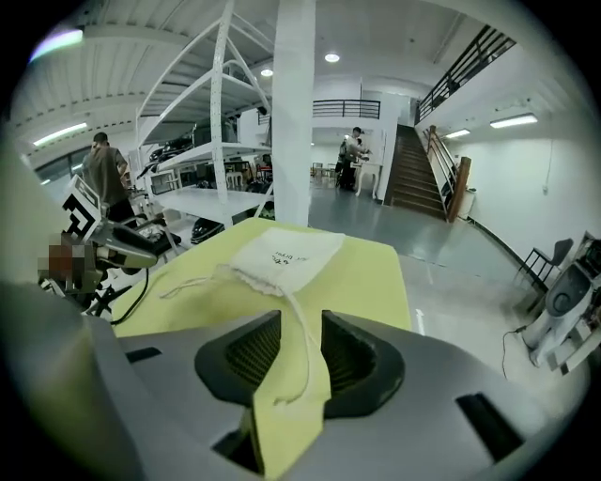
> Depth to the spot at x=310, y=276, please.
1: 30.1 cm
2: 53.0 cm
3: 17.1 cm
1
> From where this photo was taken, how far away is the spot at x=294, y=298?
1: 11.3 cm
2: 17.1 cm
3: 39.3 cm
4: 25.9 cm
4
> Check if the bag seen at x=282, y=256 is closer to camera than the spot at x=381, y=131.
1: No
2: Yes
2
